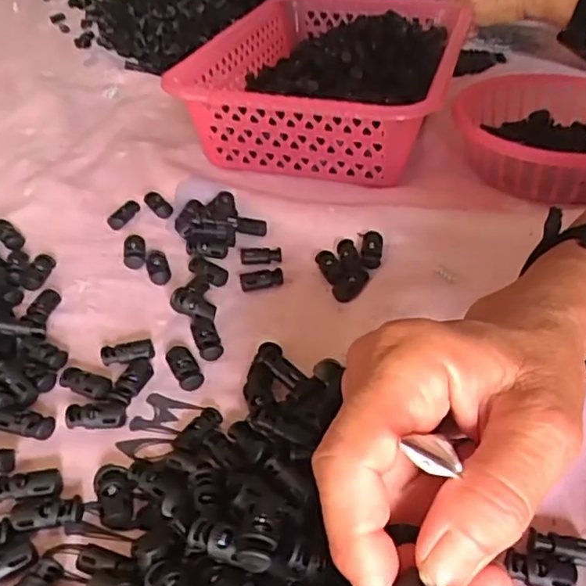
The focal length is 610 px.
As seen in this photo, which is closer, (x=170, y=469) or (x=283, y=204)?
(x=170, y=469)

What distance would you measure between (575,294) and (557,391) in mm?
69

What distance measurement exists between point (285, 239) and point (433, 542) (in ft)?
0.969

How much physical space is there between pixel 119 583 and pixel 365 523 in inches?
4.51

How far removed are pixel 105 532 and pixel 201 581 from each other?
0.068 meters

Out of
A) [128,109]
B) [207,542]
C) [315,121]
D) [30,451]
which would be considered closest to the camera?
[207,542]

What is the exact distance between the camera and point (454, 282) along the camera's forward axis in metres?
0.386

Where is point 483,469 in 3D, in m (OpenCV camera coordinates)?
(0.055, 0.051, 0.169)

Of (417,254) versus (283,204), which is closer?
(417,254)

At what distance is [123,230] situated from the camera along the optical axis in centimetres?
45.5

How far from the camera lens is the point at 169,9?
751 mm

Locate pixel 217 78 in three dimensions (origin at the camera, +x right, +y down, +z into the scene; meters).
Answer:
(-0.065, -0.185, 0.545)

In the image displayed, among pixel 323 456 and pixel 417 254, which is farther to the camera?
pixel 417 254

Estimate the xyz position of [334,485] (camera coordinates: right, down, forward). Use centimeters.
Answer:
(1.2, 5.4, 16.8)

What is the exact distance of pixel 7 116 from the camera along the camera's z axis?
0.627 meters

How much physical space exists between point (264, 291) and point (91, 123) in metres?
0.307

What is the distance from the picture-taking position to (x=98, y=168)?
0.519 metres

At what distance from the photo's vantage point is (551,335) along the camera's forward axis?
8.29 inches

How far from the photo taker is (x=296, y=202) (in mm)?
469

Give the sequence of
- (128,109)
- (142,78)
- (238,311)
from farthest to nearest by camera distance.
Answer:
1. (142,78)
2. (128,109)
3. (238,311)

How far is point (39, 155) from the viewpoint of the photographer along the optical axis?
55.5cm

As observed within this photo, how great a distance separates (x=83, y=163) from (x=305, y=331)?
279 millimetres

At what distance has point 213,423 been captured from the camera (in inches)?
11.86
